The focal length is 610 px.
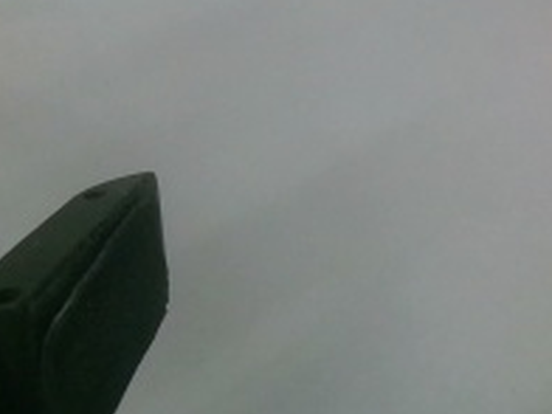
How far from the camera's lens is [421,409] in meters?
0.172

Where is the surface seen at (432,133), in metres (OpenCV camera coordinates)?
(0.056, -0.026, 0.213)

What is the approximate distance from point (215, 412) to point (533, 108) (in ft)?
0.510

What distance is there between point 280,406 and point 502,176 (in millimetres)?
108

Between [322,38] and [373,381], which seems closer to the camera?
[373,381]

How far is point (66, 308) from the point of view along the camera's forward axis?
0.236ft

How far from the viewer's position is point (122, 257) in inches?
3.32

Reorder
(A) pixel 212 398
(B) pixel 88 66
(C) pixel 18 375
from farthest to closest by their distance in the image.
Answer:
1. (B) pixel 88 66
2. (A) pixel 212 398
3. (C) pixel 18 375

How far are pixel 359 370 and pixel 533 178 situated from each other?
0.307 ft

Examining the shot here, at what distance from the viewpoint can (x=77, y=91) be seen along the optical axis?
0.211 metres

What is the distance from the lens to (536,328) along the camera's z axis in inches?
7.24

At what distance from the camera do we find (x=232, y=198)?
0.648ft

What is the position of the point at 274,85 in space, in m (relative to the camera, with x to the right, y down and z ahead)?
(0.000, -0.043, 0.218)

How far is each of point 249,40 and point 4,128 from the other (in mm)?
87

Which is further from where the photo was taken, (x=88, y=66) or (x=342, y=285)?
(x=88, y=66)

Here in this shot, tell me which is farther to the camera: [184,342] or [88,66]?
[88,66]

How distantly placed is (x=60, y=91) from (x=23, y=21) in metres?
0.034

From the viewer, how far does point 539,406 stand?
17.4 cm

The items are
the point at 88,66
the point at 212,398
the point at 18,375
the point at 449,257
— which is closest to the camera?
the point at 18,375

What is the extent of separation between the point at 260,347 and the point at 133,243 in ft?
0.321

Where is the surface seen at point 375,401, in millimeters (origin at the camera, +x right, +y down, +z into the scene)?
(28, 54, 172)

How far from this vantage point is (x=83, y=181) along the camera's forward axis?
197 mm

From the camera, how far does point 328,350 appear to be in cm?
17.8
